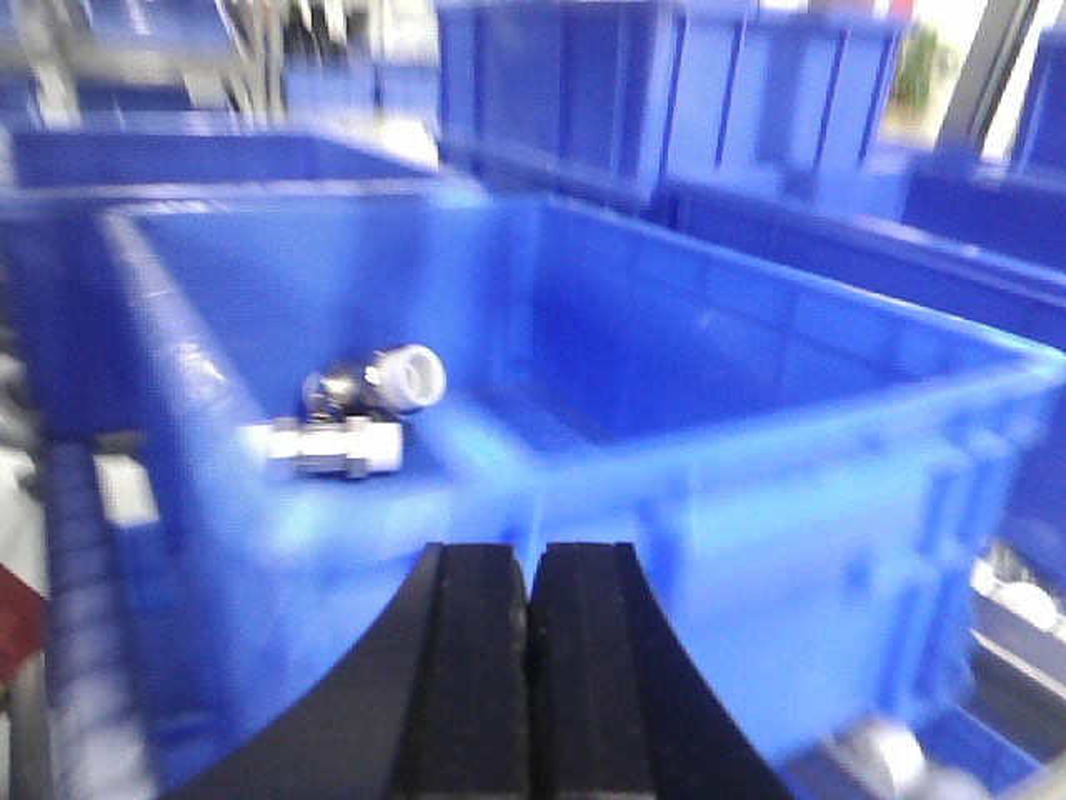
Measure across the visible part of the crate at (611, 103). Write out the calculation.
Real span ≈ 49.0 cm
Endpoints: (441, 99), (882, 111)
Apparent span = √((882 − 441)² + (111 − 99)²) = 441 px
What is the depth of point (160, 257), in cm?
52.9
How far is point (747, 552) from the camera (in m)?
0.26
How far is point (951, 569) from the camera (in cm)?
32.6
